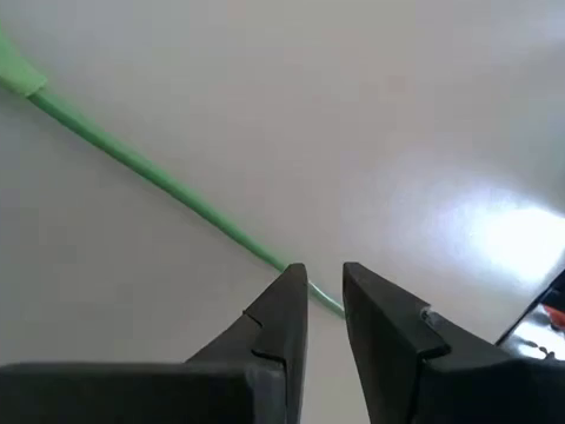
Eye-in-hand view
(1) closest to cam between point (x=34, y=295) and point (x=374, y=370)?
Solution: point (x=374, y=370)
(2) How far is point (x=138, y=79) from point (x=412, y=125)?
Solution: around 13.7 cm
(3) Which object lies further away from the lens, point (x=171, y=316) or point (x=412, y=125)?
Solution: point (x=412, y=125)
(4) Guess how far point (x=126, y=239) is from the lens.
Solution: around 12.0 cm
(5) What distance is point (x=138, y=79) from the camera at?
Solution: around 11.1 cm
